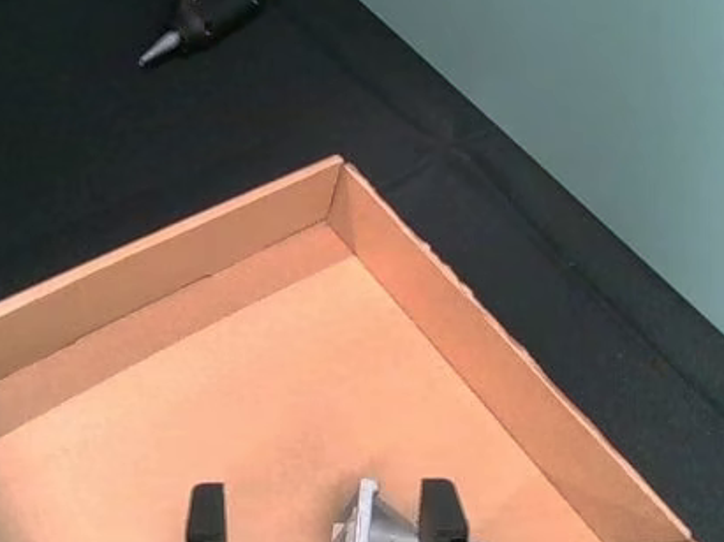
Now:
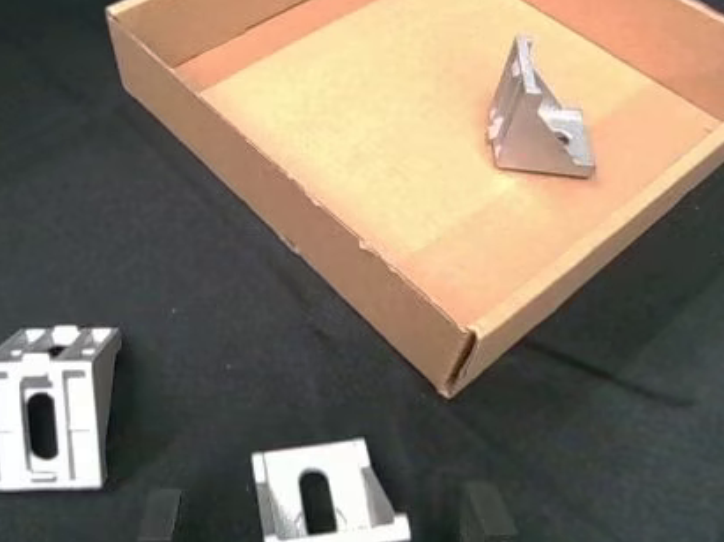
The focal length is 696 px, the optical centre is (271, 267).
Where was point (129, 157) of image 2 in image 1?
out of view
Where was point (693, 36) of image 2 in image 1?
[585, 455]
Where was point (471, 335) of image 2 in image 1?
out of view
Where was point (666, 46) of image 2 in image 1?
[557, 448]
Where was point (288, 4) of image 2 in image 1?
[133, 308]
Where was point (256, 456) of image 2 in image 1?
out of view
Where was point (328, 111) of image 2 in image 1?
[143, 491]
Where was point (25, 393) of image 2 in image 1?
out of view
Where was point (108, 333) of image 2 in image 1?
out of view
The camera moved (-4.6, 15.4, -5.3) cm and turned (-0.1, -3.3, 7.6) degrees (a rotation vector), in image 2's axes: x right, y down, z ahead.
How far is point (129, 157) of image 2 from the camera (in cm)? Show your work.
Match in image 1: out of view, so can't triangulate
Depth by eye ≈ 28.9 cm
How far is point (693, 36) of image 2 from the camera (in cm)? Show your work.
Match in image 1: (585, 455)
Lens distortion: small
Without the rotation = (585, 455) rotated by (0.1, 3.3, -7.6) degrees = (657, 412)
Shift in y = 412 − 36 = 376 px
Pixels from centre = 412 − 267 = 145 px
Depth = (focal length × move down − pixels from centre × move ahead) / shift = (696 × 15.4 − 145 × (-5.3)) / 376 = (10718.4 − (-768.5)) / 376 = 11486.9 / 376 = 30.6 cm
